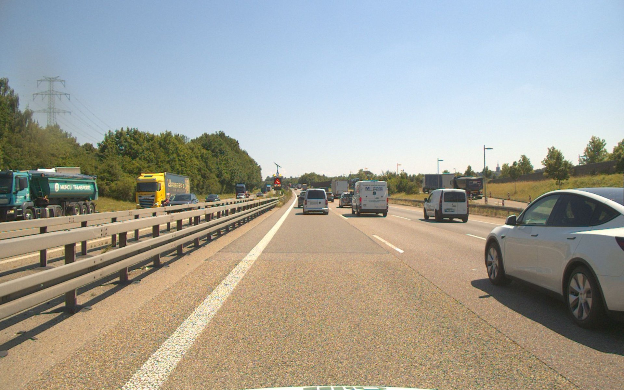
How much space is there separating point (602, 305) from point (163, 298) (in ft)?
18.8

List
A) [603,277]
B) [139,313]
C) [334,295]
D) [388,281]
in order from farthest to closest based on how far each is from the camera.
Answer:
[388,281]
[334,295]
[139,313]
[603,277]

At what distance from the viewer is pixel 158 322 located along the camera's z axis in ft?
20.4

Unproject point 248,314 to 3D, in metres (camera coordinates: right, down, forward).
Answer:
(-0.88, 1.49, 6.71)

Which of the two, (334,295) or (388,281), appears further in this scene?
(388,281)

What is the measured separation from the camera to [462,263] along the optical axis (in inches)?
463

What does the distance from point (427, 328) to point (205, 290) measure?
12.4 feet

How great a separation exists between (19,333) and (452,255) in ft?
32.7

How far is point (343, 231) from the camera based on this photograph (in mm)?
20904

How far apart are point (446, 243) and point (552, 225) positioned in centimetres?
899

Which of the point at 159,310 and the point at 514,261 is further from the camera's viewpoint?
the point at 514,261

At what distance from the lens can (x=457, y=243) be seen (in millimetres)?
16333

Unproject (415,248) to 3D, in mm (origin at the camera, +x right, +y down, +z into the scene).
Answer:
(2786, 1525, 14853)

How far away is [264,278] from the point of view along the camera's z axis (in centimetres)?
951

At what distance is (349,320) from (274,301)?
4.92ft

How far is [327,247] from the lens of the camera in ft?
48.5

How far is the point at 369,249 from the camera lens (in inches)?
565

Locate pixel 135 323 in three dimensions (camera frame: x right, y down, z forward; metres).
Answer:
(-2.14, 1.48, 6.19)

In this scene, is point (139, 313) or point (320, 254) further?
point (320, 254)

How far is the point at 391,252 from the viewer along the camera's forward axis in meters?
13.9

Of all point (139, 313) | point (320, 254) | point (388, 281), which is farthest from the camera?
point (320, 254)

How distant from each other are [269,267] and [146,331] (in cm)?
506

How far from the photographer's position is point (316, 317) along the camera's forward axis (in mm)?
6537
